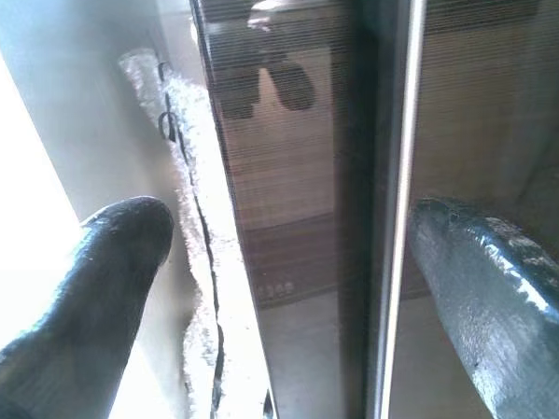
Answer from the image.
1. quick q: the point at (483, 252) farther from cam than the point at (441, 306)?
No
2. what's the real distance the point at (124, 257) to the point at (116, 317)
1.3 cm
3. Is the camera more than 5 cm away from the point at (515, 272)?
Yes
4. Guess how far the point at (116, 317) is from the lens.
6.9 cm
5. what is distance of the point at (124, 257) to the camera
7.6 cm
6. depth from camera for the point at (452, 269)
8.0 cm
